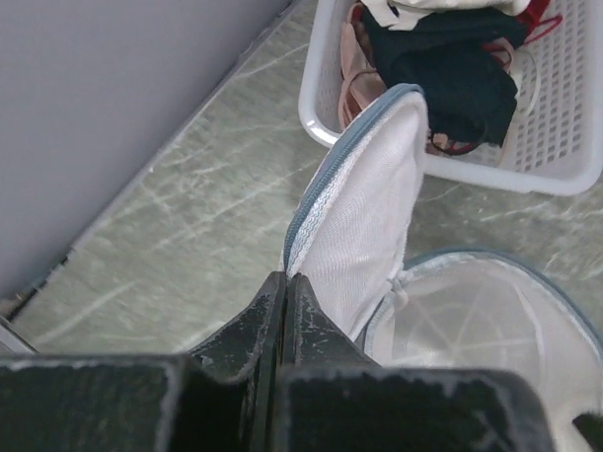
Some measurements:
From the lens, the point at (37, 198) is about fourteen inches away.
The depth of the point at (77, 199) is sixteen inches.
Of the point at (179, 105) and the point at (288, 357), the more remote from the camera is the point at (179, 105).
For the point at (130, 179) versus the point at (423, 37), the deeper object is the point at (130, 179).
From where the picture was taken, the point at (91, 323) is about sixteen inches away.
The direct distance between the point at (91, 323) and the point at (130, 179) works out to six inches.
